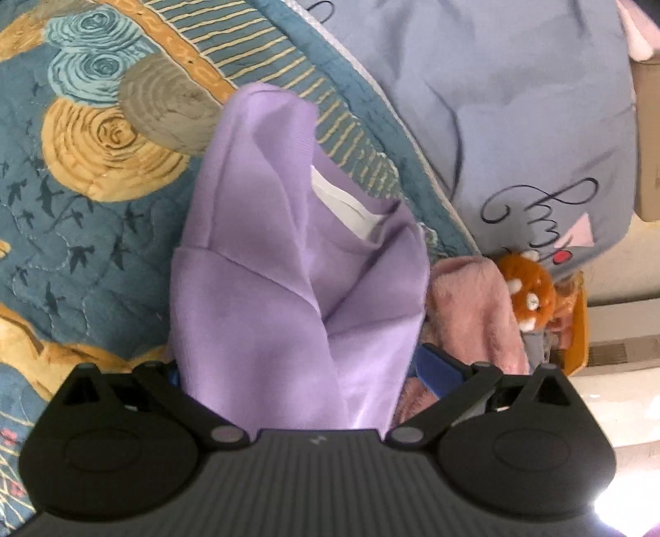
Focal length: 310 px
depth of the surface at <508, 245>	50.0 cm
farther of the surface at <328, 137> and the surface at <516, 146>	the surface at <516, 146>
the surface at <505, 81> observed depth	27.9 cm
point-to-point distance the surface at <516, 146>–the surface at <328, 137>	29.5 cm
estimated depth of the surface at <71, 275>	11.1 cm
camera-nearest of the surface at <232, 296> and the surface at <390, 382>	the surface at <232, 296>
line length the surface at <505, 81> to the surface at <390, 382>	38.0 cm
